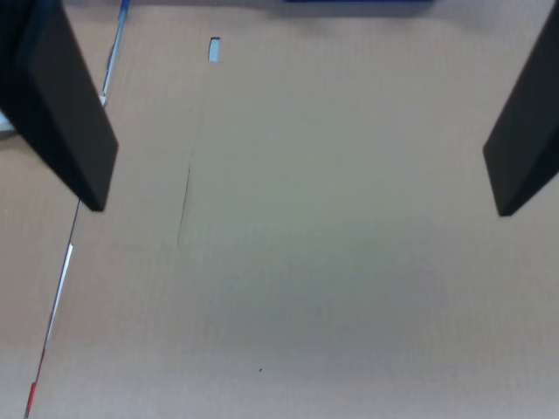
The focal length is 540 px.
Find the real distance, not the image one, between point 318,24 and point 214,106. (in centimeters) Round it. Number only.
13

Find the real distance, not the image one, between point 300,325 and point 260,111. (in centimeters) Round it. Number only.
18

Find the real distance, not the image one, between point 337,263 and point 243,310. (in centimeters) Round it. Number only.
7

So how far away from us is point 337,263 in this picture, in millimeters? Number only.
368

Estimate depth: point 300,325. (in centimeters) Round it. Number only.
35

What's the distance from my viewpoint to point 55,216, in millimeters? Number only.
381

